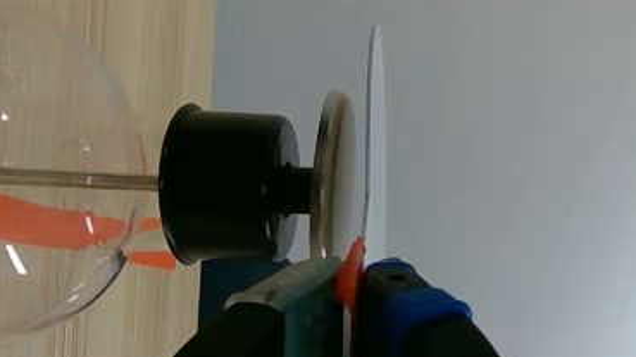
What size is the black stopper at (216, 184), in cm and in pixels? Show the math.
Real size ≈ 3.3 cm
Edges: (159, 184), (311, 184)
Apparent size = 311 - 159 = 152 px
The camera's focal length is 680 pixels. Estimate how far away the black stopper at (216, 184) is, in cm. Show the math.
Distance = focal length * real size / apparent size = 680 * 3.3 / 152 = 14.8 cm
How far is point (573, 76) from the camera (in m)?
1.143
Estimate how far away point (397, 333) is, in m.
0.103
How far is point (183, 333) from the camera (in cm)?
51.0
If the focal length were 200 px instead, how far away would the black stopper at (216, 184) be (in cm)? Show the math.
Distance = focal length * real size / apparent size = 200 * 3.3 / 152 = 4.3 cm
